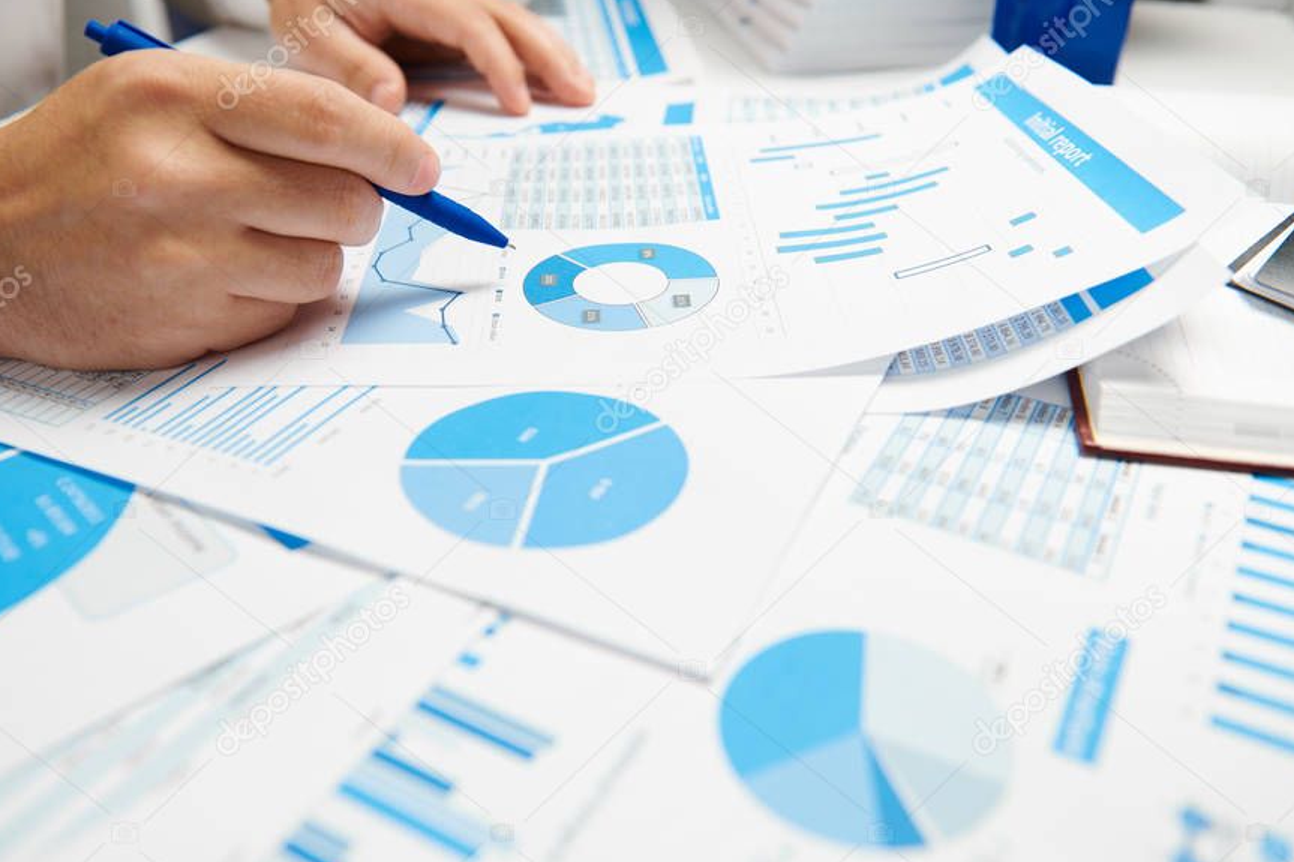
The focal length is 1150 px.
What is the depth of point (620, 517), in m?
0.235
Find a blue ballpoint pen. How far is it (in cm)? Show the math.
Location: (416, 206)
Opposite edges: (90, 18), (504, 246)
Size in the image = √((504 − 90)² + (246 − 18)²) = 473 px
True size ≈ 12.9 cm
Depth = focal length × true size / size in the image = 1150 × 12.9 / 473 = 31.4 cm
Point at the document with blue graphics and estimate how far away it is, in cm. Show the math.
Location: (757, 236)
Opposite edges: (236, 357), (1225, 174)
Size in the image = √((1225 − 236)² + (357 − 174)²) = 1006 px
True size ≈ 27.1 cm
Depth = focal length × true size / size in the image = 1150 × 27.1 / 1006 = 31.0 cm
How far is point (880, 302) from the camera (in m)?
0.288
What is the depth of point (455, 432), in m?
0.260
